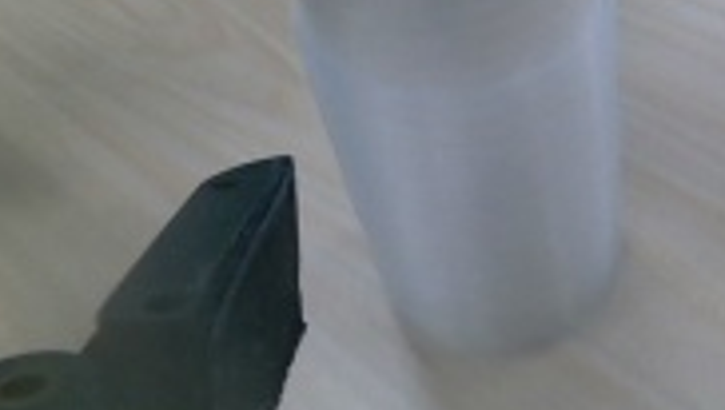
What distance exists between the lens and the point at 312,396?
0.791 feet

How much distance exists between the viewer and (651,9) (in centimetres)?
31.4

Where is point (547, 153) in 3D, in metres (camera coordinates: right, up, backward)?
(0.040, 0.011, -0.185)

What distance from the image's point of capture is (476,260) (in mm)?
205

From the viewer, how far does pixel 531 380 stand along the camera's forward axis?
227 mm

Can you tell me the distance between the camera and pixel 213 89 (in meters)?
0.34

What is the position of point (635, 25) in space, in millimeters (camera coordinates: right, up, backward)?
(102, 67, -310)

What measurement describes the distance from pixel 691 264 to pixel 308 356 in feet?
0.36

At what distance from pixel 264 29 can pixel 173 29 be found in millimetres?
43

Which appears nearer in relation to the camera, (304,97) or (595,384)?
(595,384)

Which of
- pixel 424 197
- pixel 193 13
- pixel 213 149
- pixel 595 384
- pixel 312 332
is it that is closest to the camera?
pixel 424 197

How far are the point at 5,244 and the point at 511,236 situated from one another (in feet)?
0.62

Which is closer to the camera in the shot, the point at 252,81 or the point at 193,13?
the point at 252,81

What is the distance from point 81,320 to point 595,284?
0.513 feet

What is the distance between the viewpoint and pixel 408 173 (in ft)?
0.62

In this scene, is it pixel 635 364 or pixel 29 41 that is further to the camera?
pixel 29 41

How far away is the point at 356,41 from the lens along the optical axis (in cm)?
17.1

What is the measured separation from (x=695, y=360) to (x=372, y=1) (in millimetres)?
129

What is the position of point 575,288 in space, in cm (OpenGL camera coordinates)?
(5.6, -2.2, -22.2)

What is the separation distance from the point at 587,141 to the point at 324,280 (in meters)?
0.10

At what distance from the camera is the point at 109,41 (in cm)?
38.0

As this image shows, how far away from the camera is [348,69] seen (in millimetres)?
178

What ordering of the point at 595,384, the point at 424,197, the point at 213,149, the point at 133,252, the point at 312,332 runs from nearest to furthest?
the point at 424,197 < the point at 595,384 < the point at 312,332 < the point at 133,252 < the point at 213,149
